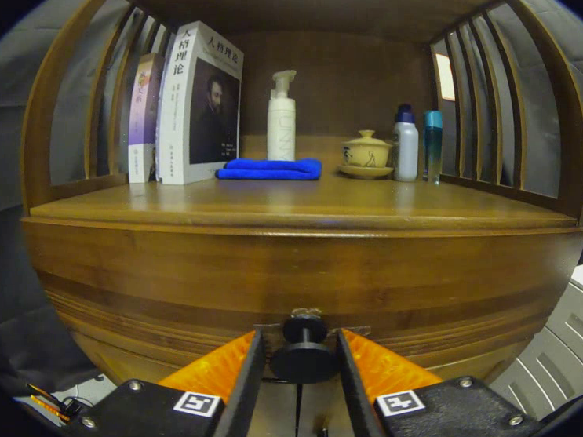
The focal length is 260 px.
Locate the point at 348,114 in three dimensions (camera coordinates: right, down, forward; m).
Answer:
(0.108, -0.229, 0.449)

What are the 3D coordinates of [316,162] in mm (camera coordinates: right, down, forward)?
(41, -106, 415)

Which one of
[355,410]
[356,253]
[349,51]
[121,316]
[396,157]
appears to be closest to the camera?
[355,410]

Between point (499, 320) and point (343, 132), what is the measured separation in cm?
43.3

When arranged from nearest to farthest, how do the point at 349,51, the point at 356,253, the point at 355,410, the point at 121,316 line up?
the point at 355,410, the point at 356,253, the point at 121,316, the point at 349,51

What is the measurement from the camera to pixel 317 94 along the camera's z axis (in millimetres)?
440

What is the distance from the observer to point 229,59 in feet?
1.081

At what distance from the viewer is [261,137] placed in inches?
18.32

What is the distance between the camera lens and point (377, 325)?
0.466 feet

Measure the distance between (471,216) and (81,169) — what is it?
39.6 centimetres

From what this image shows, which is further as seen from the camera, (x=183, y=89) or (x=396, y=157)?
(x=396, y=157)

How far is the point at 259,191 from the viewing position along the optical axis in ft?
0.727

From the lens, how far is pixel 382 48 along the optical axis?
1.297 ft

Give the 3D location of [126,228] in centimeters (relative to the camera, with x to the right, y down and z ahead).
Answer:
(-10.6, 0.7, 14.1)

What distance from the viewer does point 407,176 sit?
0.350m

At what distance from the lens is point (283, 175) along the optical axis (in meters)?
0.324

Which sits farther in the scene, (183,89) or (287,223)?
(183,89)

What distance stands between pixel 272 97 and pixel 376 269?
0.349 meters

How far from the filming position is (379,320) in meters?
0.141

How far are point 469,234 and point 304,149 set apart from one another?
1.263ft

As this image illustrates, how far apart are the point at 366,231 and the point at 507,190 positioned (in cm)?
26.4

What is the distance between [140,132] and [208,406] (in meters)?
0.374
